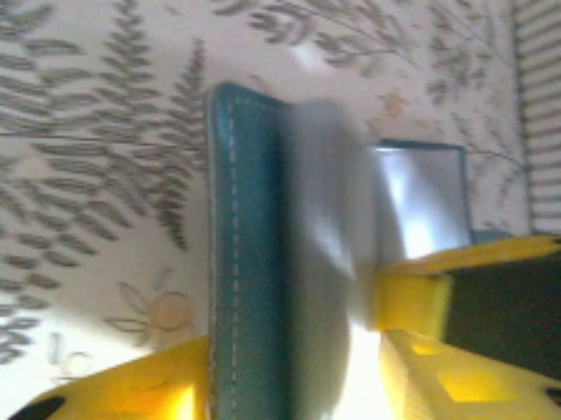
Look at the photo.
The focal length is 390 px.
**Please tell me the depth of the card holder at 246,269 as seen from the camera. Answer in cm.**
10.5

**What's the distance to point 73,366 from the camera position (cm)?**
9.3

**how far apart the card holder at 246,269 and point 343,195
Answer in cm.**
4.5

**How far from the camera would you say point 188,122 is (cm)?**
11.2

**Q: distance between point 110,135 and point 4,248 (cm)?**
3.5

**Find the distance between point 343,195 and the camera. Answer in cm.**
13.0

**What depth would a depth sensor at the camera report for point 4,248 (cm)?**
8.7

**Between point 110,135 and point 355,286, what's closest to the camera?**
point 110,135

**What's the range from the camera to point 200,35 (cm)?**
11.5

